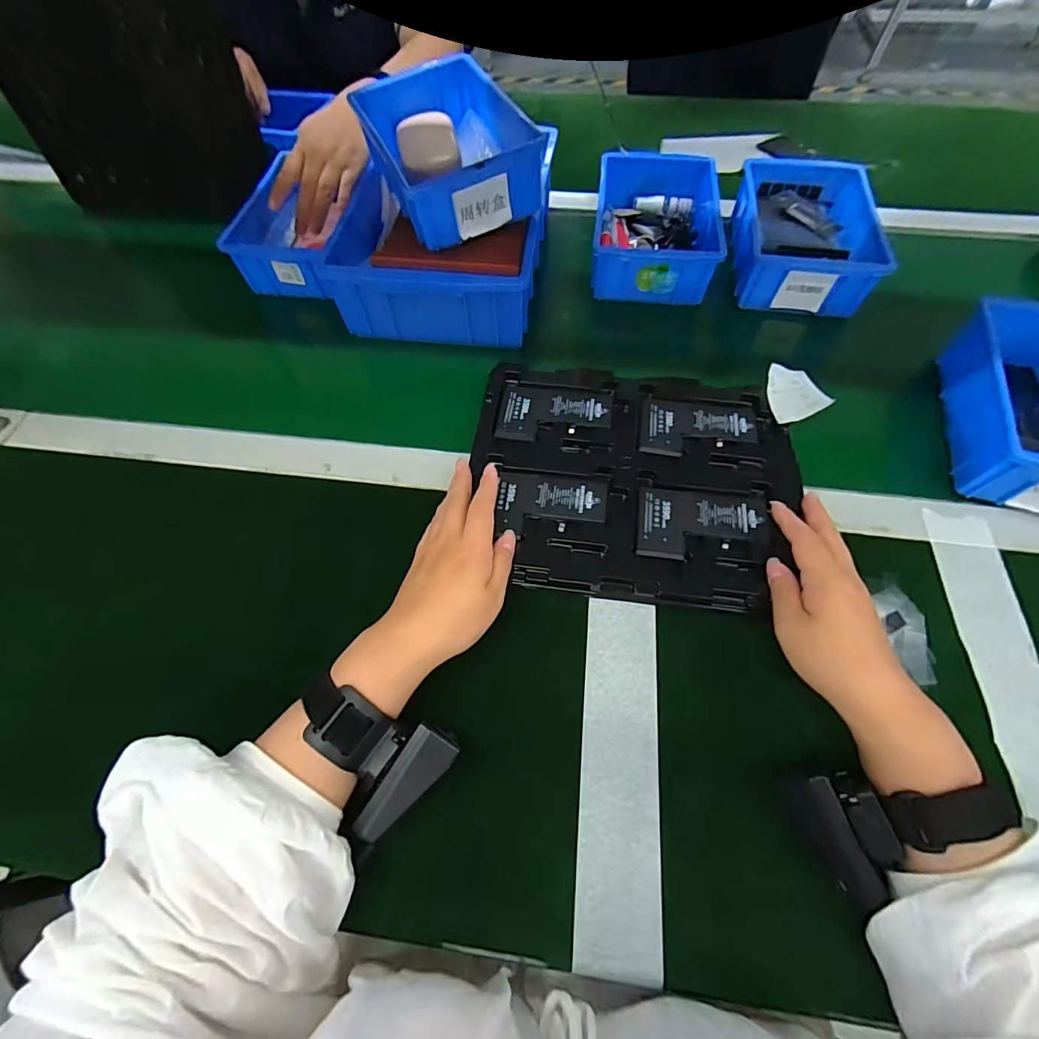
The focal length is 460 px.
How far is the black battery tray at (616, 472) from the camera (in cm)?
38.6
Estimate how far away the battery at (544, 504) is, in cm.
37.5
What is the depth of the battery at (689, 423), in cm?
40.6
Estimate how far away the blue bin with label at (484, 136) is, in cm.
45.5
